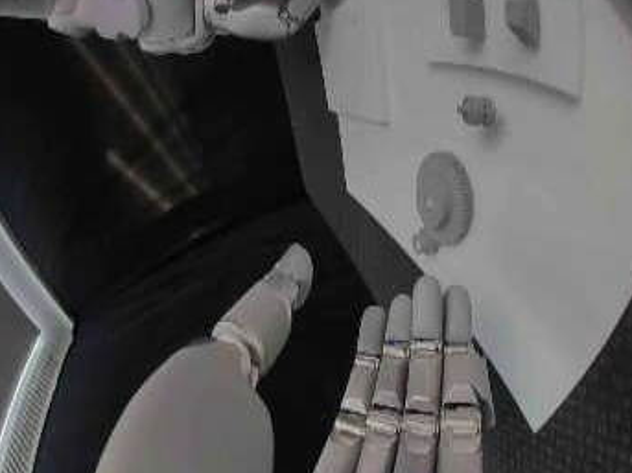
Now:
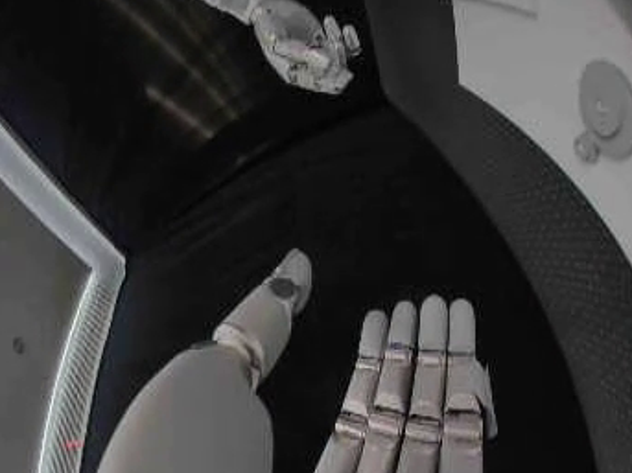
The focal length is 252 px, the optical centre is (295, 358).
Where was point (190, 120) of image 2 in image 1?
[149, 191]
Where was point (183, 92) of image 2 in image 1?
[144, 160]
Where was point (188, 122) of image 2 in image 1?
[147, 193]
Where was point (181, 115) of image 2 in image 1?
[140, 184]
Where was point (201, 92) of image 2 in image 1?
[163, 163]
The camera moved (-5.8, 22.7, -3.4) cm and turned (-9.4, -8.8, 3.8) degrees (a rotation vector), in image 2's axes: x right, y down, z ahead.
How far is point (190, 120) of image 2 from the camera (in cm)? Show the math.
Match in image 1: (149, 191)
Lens distortion: too large to triangulate
Estimated depth ≈ 105.8 cm
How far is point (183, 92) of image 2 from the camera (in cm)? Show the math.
Match in image 1: (144, 160)
Lens distortion: too large to triangulate
Estimated depth ≈ 93.0 cm
